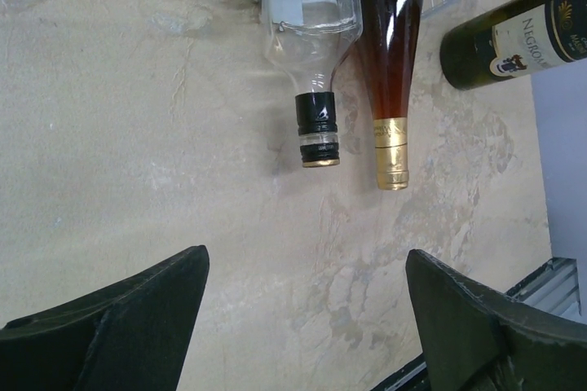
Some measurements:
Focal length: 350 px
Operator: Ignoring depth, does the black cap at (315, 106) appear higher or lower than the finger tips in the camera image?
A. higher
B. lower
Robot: A. higher
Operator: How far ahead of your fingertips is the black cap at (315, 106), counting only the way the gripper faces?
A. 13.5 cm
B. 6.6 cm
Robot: A. 13.5 cm
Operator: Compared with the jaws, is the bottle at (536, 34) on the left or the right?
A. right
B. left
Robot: A. right
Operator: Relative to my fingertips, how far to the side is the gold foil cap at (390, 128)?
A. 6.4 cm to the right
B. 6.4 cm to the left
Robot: A. 6.4 cm to the right
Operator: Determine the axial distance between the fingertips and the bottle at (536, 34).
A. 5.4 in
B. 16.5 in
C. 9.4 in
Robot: C. 9.4 in
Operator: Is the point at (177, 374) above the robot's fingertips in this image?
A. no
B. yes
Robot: A. no
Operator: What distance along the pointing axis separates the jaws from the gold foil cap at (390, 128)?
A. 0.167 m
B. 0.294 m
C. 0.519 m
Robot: A. 0.167 m
